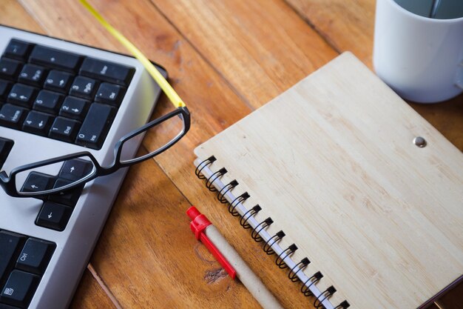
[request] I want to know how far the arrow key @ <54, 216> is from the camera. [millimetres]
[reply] Depth: 561 mm.
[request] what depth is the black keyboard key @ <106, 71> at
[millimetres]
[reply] Somewhere near 604 mm.
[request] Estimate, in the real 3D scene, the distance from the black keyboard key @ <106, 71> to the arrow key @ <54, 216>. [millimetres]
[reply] Somewhere around 103 mm.
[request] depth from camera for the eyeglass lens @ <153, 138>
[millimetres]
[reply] It's roughly 608 mm from the lens.
